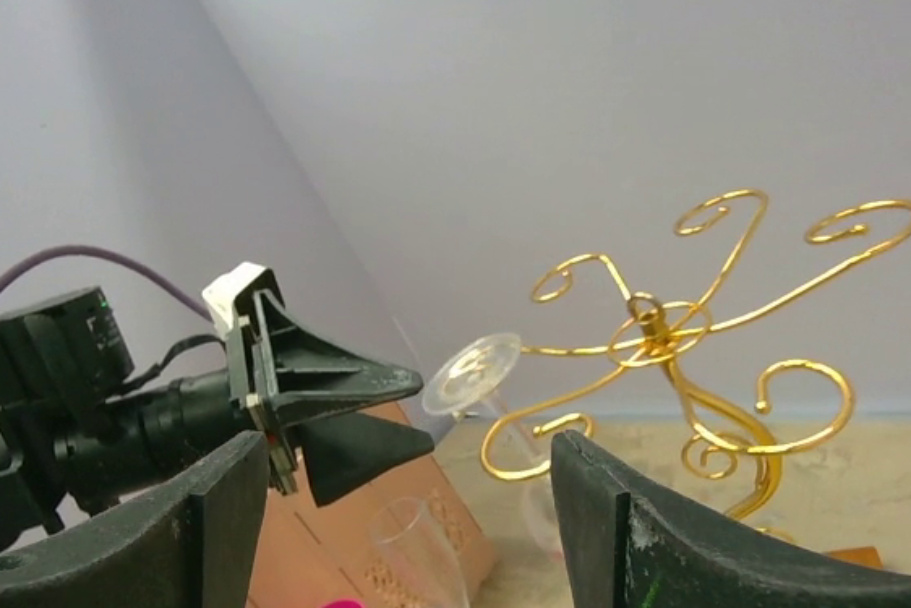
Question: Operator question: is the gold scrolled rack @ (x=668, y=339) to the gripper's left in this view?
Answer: No.

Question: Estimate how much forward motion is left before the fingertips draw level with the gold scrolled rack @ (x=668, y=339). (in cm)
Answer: 15.0 cm.

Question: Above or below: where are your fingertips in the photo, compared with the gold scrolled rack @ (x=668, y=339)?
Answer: Below.

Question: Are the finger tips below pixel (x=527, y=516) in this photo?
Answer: No.

